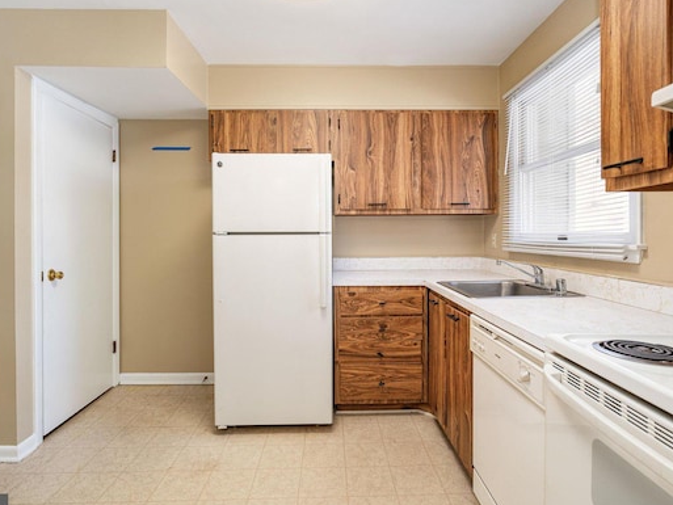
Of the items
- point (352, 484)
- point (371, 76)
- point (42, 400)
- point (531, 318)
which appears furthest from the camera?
point (371, 76)

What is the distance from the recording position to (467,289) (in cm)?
229

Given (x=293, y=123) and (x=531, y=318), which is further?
(x=293, y=123)

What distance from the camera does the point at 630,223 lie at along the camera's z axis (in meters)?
1.58

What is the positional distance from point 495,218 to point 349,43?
5.58 feet

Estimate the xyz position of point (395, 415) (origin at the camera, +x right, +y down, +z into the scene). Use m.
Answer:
(0.40, 1.11, 2.49)

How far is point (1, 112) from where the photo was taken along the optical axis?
2005 millimetres

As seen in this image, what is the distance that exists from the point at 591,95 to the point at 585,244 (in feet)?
2.47

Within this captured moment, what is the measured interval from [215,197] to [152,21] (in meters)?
1.06

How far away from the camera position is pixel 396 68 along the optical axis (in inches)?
109

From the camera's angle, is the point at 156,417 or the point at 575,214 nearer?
the point at 575,214

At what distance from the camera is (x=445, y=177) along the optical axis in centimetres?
274

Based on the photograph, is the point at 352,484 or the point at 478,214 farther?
the point at 478,214

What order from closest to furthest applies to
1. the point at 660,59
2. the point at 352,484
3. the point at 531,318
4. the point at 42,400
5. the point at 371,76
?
1. the point at 660,59
2. the point at 531,318
3. the point at 352,484
4. the point at 42,400
5. the point at 371,76

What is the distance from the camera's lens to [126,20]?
80.2 inches

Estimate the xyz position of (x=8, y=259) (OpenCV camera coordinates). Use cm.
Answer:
(-183, 3, 202)

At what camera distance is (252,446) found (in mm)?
2151

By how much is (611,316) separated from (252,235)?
180 cm

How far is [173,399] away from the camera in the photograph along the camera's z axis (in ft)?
9.06

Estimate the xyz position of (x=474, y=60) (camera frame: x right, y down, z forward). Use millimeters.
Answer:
(1045, -1456, 2695)

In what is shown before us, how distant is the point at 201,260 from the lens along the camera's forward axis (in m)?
3.02

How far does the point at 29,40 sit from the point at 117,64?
1.64 feet

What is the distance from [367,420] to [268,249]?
132cm
